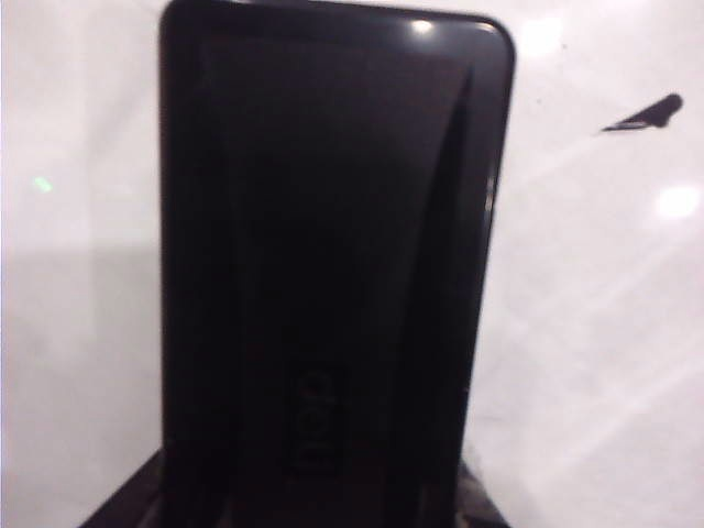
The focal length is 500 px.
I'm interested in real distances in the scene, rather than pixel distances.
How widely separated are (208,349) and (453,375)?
0.038m

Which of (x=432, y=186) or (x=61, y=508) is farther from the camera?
(x=61, y=508)

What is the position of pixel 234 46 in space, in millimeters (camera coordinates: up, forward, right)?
(29, 68, -17)

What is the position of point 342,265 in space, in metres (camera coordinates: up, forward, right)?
(0.000, 0.077, -0.002)

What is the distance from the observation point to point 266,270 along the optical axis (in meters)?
0.076

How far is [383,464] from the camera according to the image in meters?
0.082

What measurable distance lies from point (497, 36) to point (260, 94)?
33 millimetres

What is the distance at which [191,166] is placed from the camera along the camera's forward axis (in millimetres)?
71

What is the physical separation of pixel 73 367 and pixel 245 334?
72mm

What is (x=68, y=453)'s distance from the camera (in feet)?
0.424

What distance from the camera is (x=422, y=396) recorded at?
79 mm

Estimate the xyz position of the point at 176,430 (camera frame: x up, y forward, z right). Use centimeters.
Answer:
(-2.7, 8.0, -2.9)

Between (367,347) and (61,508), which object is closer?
(367,347)

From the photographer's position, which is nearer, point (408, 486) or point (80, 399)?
point (408, 486)

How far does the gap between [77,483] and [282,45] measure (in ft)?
0.407

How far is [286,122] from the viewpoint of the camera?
71mm

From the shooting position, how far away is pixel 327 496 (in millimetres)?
85

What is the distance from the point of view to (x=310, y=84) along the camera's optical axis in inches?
2.76

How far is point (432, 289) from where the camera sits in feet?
0.253

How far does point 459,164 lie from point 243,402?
50mm

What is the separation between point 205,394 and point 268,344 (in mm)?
13
